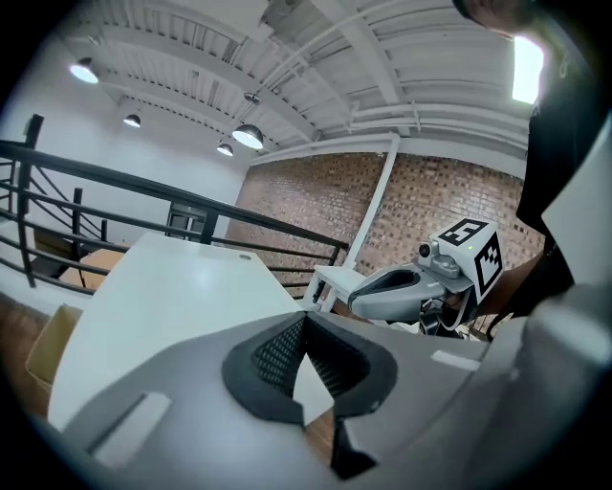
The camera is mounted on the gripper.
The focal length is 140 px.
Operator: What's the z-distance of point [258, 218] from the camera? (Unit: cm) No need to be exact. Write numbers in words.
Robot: Ninety-three centimetres.
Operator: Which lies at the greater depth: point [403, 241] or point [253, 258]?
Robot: Point [403, 241].
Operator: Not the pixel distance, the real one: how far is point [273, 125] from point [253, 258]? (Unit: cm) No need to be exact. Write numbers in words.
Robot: Three hundred seventy-nine centimetres.
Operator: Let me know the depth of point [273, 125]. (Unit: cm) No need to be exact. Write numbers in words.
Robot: Two hundred ninety-eight centimetres.
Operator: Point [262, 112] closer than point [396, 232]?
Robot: Nope.
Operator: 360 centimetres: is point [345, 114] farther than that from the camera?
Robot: Nope.
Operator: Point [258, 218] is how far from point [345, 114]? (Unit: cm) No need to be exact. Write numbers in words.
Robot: Two hundred six centimetres.
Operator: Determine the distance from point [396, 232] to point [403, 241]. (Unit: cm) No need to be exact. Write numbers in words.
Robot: Fourteen centimetres.
